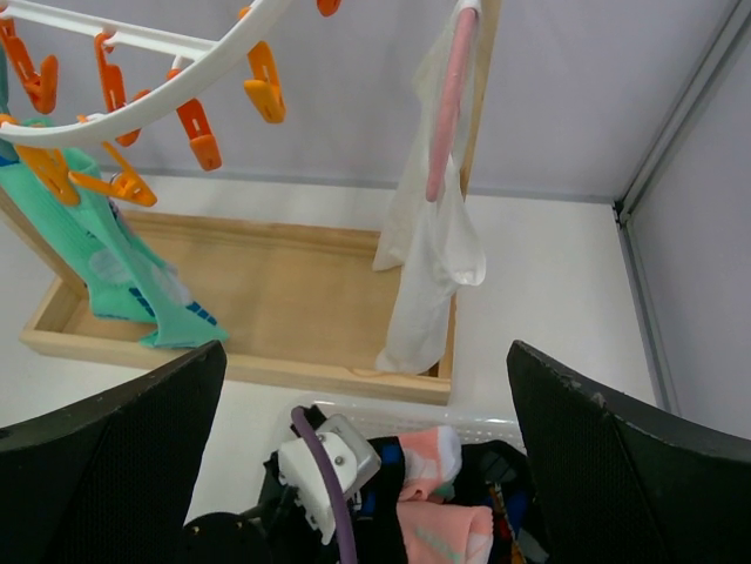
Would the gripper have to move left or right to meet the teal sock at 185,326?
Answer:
left
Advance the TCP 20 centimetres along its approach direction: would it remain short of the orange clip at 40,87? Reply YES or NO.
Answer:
YES
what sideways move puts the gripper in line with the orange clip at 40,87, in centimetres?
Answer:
24.7 left
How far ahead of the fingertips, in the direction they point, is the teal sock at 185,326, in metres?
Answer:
0.209
